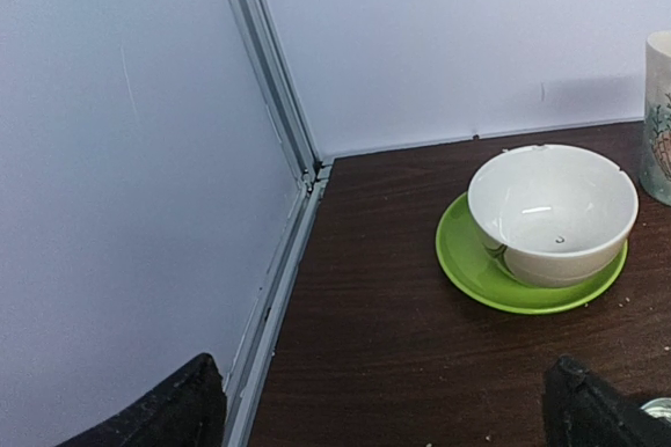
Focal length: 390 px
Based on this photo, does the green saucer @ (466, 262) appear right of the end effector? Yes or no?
Yes

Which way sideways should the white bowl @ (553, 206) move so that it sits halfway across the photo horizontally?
Left

